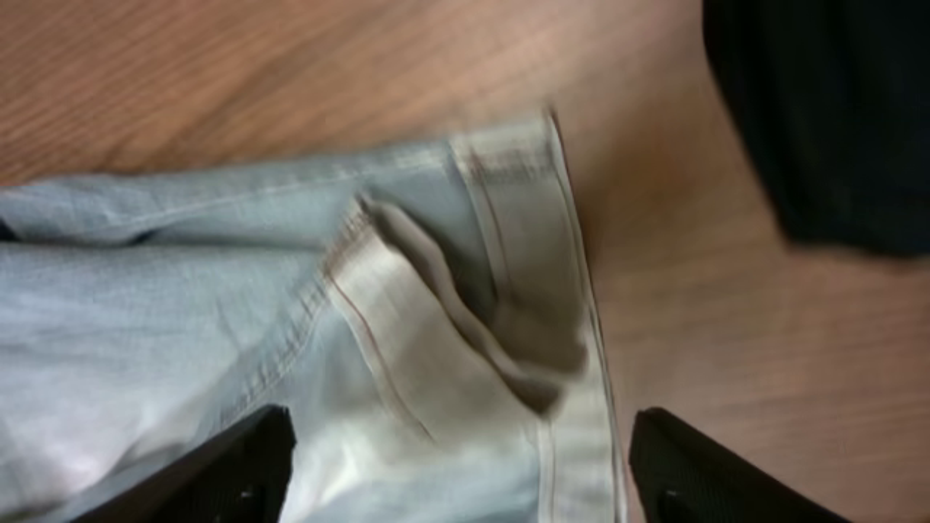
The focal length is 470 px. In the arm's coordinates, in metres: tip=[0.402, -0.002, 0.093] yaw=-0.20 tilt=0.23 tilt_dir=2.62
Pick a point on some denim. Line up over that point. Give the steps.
Denim: at (350, 288)
Spot straight below the gripper: (516, 259)
Offset right in the image ≈ -0.070 m
Offset up in the image ≈ -0.017 m
Image right, in the arm's axes = (cos(yaw), sin(yaw)) = (cos(-0.20), sin(-0.20)) = (0.980, -0.199)
Image up, in the arm's axes = (-sin(yaw), cos(yaw)) = (0.199, 0.980)
Move = offset right * image right + offset up * image up = -0.070 * (0.980, -0.199) + (-0.017) * (0.199, 0.980) = (-0.072, -0.003) m
New position = tip + move = (0.402, -0.002) + (-0.072, -0.003) = (0.330, -0.005) m
Length of the move = sqrt((-0.072)^2 + (-0.003)^2) = 0.072 m
Lined up before the move (within 0.02 m)? 0.072 >= 0.02, so no
